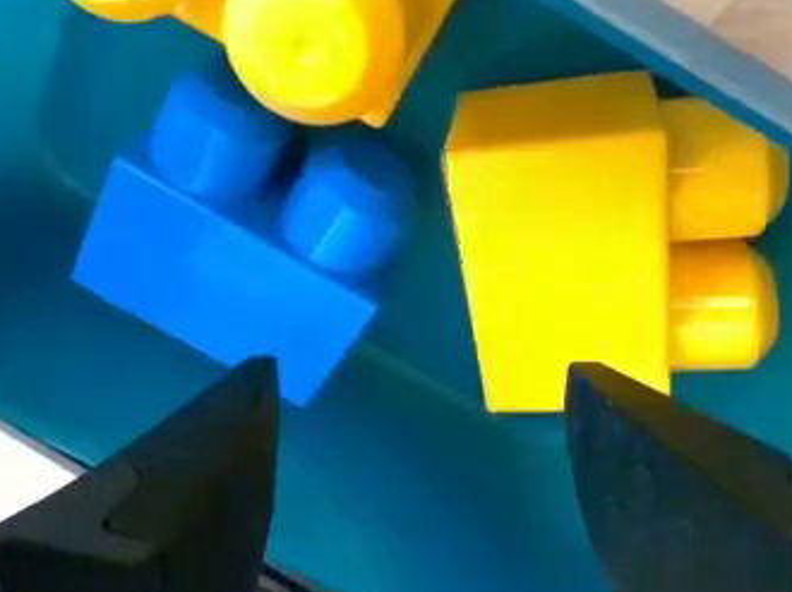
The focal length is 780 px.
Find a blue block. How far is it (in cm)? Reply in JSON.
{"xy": [193, 269], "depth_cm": 16.7}
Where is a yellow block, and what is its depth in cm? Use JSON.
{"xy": [555, 145], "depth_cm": 13.2}
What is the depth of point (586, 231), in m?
0.14
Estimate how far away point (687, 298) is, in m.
0.15
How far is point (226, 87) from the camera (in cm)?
15.8
